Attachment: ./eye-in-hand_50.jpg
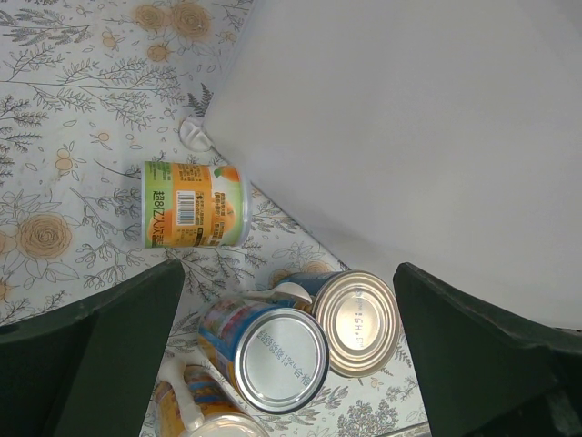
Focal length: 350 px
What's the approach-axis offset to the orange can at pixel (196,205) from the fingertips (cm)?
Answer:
10.9
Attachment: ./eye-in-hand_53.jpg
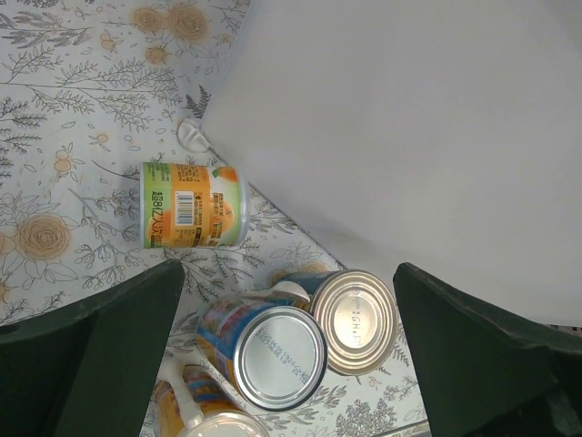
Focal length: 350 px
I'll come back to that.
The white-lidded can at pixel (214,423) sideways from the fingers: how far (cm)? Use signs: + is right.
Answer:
-4.1
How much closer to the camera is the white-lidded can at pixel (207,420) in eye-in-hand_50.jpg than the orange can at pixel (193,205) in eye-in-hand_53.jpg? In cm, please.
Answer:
8.4
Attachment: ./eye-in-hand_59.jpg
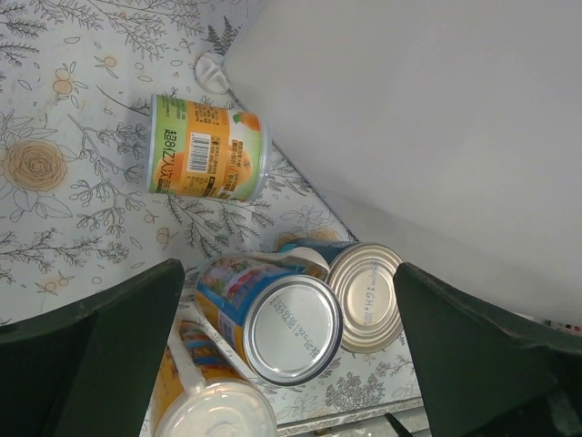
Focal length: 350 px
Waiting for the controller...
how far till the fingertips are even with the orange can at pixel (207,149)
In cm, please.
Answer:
11.9
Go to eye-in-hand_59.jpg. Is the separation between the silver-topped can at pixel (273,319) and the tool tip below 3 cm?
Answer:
No.
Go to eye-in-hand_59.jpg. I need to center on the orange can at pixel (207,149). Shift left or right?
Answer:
left
